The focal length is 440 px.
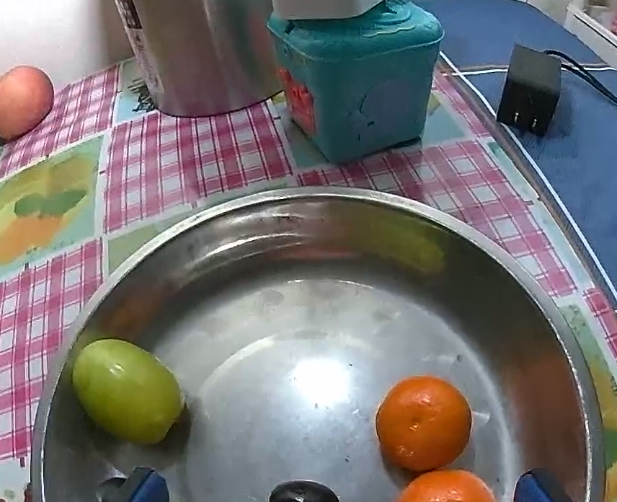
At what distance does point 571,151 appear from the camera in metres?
0.266

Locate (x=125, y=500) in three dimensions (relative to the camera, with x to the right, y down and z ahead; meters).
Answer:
(-0.043, 0.054, 0.083)

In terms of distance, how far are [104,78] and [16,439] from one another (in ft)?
1.129

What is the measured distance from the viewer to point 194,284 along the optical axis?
0.696 ft

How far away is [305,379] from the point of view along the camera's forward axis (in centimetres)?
19.1

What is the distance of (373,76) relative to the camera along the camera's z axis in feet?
0.717

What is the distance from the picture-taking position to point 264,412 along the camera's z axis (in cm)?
18.4

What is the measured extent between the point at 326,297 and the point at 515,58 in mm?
224

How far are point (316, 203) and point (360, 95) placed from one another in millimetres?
69

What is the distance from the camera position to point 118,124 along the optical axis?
0.334 metres

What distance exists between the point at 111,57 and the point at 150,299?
1.094 feet

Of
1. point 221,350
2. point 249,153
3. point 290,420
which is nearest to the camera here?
point 290,420

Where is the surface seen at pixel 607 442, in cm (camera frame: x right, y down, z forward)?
(13.7, 8.1, 15.4)

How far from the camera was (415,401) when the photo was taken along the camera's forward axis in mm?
149

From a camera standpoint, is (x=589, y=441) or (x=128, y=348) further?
(x=128, y=348)

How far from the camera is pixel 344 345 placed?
198mm

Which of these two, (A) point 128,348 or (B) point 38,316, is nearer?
(A) point 128,348

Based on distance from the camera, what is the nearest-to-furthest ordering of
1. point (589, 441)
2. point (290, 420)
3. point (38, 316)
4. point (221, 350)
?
point (589, 441) → point (290, 420) → point (221, 350) → point (38, 316)

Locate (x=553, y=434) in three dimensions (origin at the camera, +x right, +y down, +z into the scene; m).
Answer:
(0.098, 0.069, 0.144)

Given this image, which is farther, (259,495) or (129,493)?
(259,495)

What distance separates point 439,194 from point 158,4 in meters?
0.217

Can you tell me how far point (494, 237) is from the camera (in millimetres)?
227

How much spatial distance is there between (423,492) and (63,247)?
25.3cm
